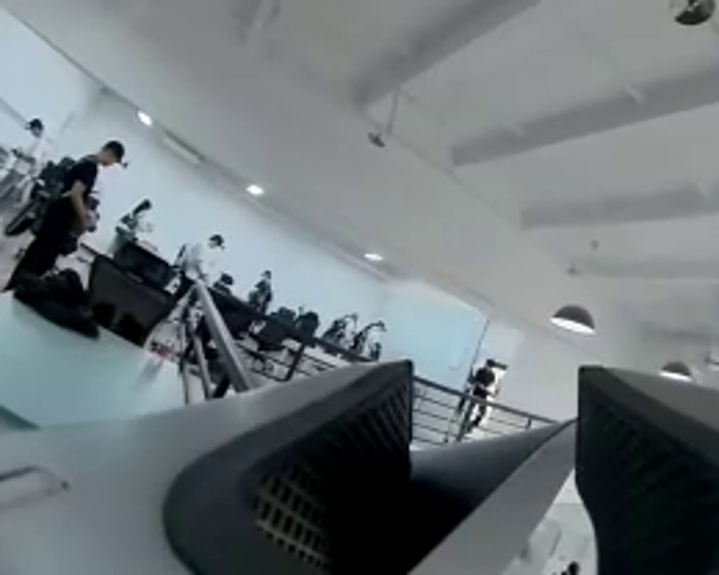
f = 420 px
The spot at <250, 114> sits 180.9 inches from the camera.
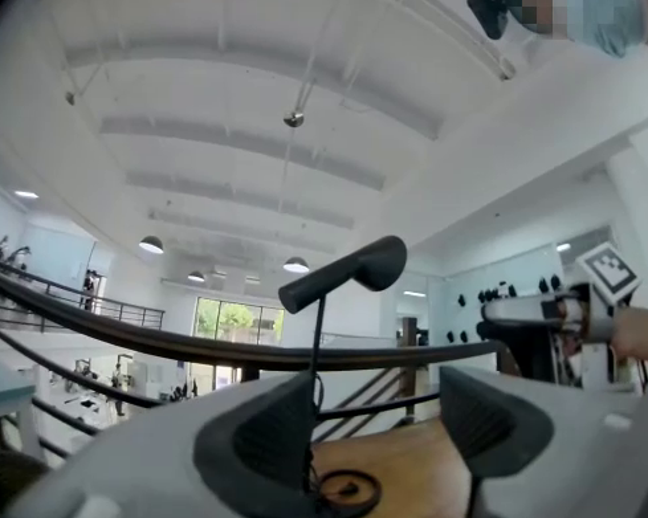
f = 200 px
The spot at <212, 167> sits 156.2 inches from the camera.
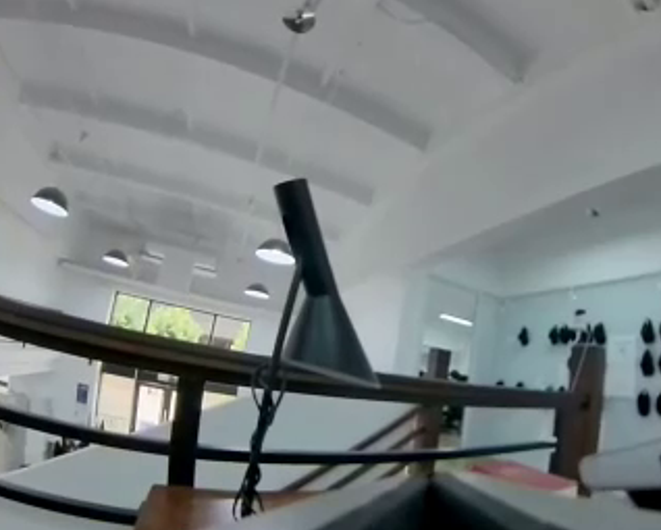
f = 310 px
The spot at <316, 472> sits 83.5 inches from the camera.
